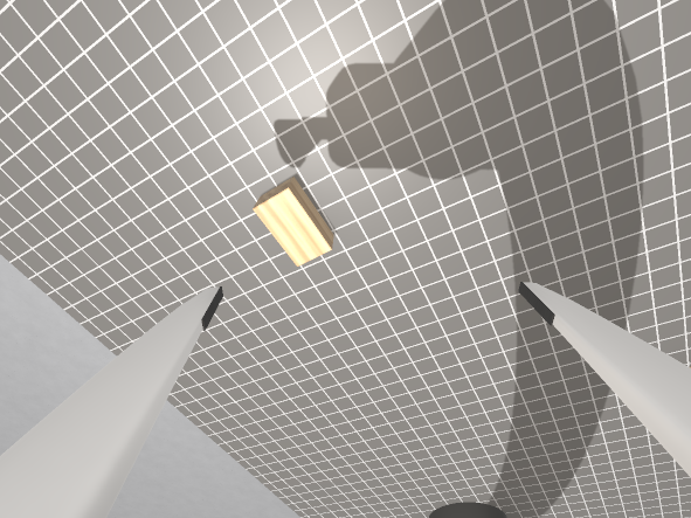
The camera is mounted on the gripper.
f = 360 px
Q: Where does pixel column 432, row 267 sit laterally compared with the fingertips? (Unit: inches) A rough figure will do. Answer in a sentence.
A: To be in line with pixel column 432, row 267, the fingertips should slide 2 inches right.
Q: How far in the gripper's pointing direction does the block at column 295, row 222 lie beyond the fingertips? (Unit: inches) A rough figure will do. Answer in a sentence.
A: Measured along the approach axis, the fingertips are short of the block at column 295, row 222 by 3 inches.
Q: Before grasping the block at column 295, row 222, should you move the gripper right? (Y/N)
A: N.
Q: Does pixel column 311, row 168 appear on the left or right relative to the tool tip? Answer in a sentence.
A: The lateral correction needed for pixel column 311, row 168 is to the left.
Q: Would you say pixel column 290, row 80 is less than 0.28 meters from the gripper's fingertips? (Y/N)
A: Y.
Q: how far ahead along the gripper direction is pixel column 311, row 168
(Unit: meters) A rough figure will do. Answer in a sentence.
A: The axial distance from the jaws to pixel column 311, row 168 is 0.10 meters.
